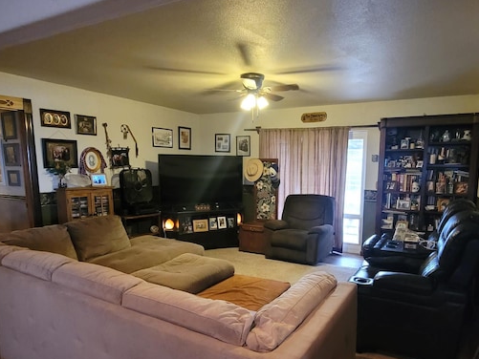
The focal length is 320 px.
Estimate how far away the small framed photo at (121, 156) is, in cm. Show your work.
Edge pixels: (119, 146), (119, 167)
Actual span ~ 31.3 cm
Span in pixels = 167 - 146 = 21 px
Distance = focal length * actual span / span in pixels = 320 * 31.3 / 21 = 477.0 cm
